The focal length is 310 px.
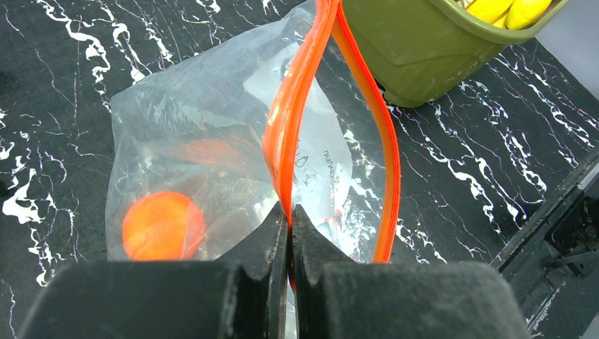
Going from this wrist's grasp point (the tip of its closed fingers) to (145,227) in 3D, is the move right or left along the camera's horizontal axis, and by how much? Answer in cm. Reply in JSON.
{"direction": "left", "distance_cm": 15.7}

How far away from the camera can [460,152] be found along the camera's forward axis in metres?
0.445

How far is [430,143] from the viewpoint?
43.9cm

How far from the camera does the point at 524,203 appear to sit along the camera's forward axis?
0.438 meters

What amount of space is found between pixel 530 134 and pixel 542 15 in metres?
0.214

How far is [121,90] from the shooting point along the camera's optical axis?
36.1cm

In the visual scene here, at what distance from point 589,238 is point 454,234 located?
8.69 inches

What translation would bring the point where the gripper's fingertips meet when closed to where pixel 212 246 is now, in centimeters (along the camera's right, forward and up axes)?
(-8.7, 18.5, -6.3)

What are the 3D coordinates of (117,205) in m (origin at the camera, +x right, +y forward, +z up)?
(-0.185, 0.318, -0.034)

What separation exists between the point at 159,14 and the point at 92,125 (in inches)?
7.25

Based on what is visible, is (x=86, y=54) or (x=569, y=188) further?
(x=569, y=188)

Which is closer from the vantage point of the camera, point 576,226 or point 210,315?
point 210,315

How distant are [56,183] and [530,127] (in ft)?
2.196

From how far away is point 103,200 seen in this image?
0.314 metres

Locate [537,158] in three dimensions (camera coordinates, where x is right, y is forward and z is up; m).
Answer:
(0.386, 0.477, 0.022)

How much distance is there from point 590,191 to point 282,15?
1.816ft

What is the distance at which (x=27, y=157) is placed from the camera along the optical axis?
1.024 feet

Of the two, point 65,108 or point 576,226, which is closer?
point 65,108

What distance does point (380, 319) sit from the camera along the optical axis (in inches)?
1.23

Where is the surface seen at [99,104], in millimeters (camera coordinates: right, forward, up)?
(-225, 349, 78)

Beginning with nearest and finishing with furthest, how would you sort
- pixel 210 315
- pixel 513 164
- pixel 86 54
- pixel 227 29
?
pixel 210 315, pixel 86 54, pixel 227 29, pixel 513 164

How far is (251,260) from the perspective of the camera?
82mm

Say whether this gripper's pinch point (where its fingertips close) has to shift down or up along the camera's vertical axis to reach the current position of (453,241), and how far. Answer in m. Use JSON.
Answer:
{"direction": "down", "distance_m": 0.070}

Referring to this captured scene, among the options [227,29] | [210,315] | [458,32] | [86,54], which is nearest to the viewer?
[210,315]

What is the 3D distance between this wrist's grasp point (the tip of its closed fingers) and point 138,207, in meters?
0.247

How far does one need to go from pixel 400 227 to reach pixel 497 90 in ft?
1.077

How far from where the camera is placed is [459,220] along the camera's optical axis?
1.320 feet
